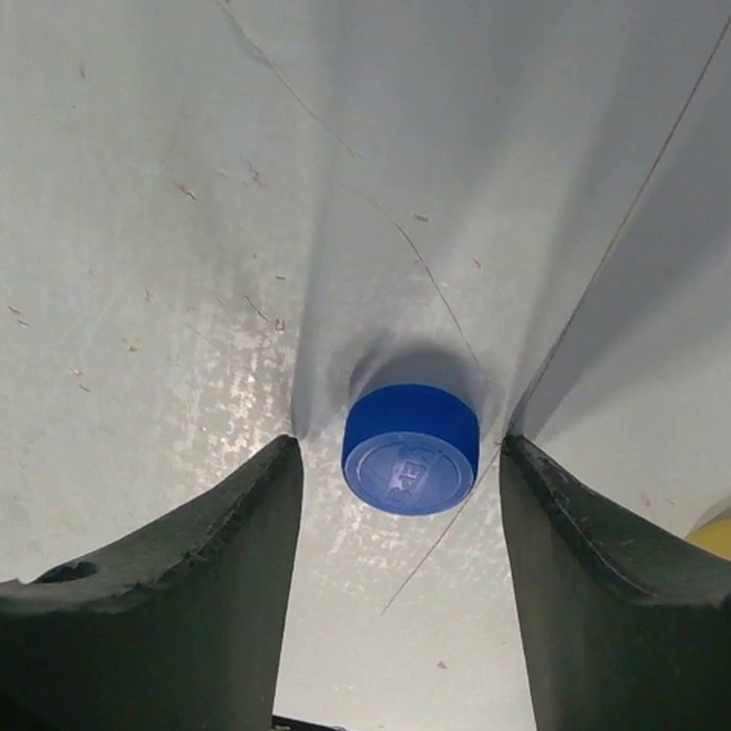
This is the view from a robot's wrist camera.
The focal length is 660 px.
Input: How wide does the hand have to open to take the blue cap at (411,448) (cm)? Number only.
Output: 2.8
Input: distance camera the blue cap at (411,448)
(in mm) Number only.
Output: 134
